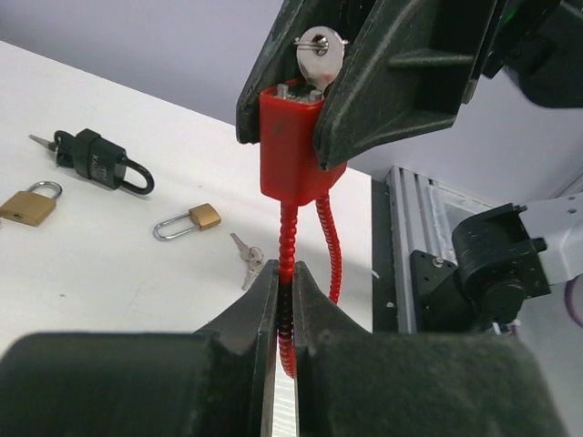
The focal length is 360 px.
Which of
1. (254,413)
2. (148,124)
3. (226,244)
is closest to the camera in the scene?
(254,413)

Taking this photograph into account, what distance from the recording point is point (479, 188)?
0.656 m

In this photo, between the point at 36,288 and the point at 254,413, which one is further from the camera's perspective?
the point at 36,288

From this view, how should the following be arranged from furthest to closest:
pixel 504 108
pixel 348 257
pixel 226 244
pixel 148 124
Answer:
pixel 504 108
pixel 148 124
pixel 348 257
pixel 226 244

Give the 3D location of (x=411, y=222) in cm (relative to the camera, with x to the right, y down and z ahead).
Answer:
(18.0, -0.1, 54.1)

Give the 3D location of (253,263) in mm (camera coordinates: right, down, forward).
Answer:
(-44, 44, 392)

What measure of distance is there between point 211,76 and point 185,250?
0.345 meters

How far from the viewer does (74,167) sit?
1.286ft

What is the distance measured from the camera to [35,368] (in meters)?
0.032

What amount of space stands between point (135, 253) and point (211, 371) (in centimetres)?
35.5

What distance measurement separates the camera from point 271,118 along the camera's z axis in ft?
0.296

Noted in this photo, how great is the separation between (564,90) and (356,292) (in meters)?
0.279

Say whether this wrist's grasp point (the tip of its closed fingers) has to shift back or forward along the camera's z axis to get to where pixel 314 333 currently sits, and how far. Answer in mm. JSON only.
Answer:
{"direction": "back", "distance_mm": 73}

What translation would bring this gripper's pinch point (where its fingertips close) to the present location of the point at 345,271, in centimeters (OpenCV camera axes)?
(6.7, 4.0, 28.0)

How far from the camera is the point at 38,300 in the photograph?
296 mm

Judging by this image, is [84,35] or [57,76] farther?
[84,35]

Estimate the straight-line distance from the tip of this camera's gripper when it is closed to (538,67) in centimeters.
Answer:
17.4

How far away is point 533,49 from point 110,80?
63.9 centimetres

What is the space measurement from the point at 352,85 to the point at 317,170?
2.5 centimetres

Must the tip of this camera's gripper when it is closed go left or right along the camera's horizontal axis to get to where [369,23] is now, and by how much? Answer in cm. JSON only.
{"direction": "right", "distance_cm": 2.4}

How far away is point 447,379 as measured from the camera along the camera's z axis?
0.031 m

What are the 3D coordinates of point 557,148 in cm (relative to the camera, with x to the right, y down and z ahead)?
(44.3, -12.5, 58.7)

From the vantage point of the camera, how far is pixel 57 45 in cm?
58.9

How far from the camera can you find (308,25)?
0.107 m

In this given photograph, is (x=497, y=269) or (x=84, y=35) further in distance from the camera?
(x=84, y=35)

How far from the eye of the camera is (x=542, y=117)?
1.835 feet

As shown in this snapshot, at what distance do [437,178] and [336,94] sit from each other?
628 mm
